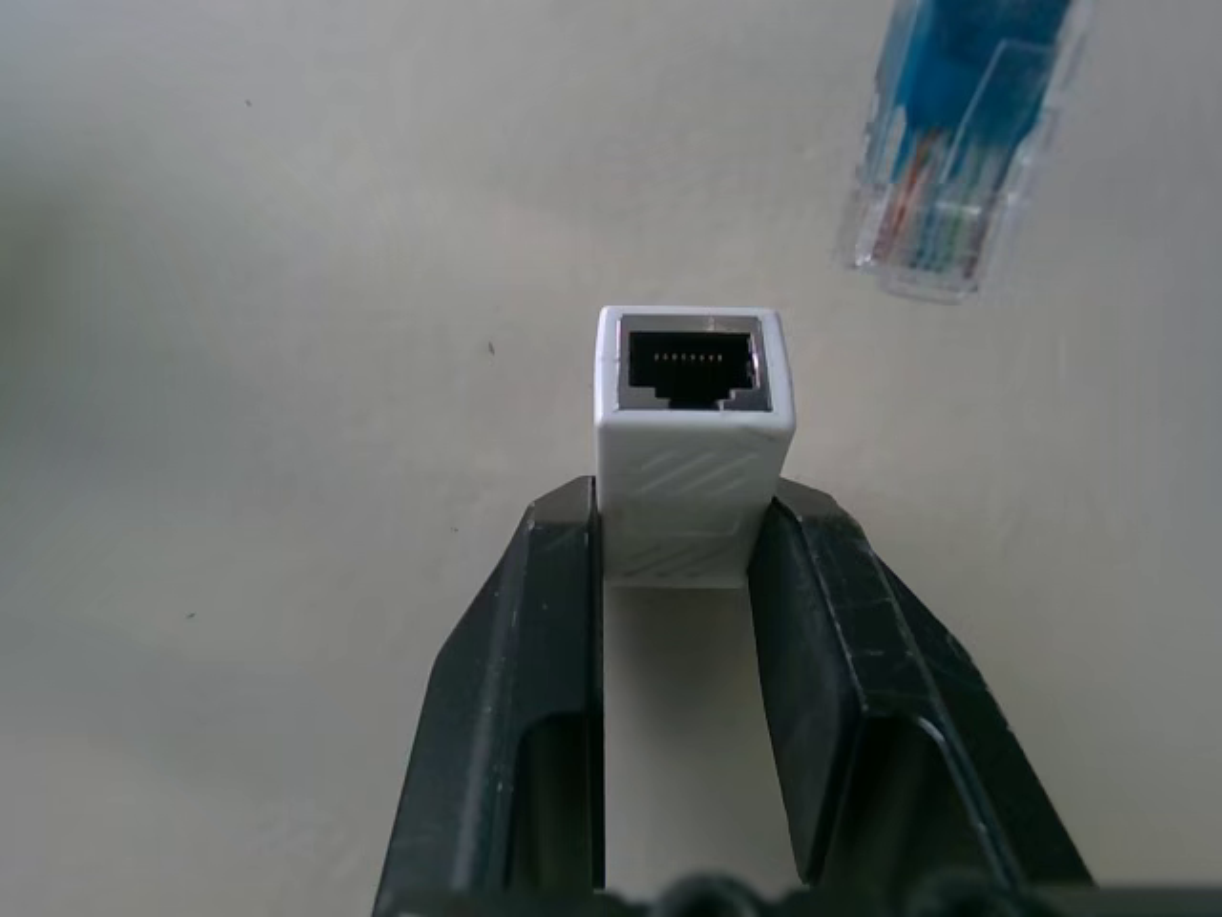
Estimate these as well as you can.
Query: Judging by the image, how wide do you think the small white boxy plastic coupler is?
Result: 0.8in.
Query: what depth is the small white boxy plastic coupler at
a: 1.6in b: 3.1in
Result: b: 3.1in
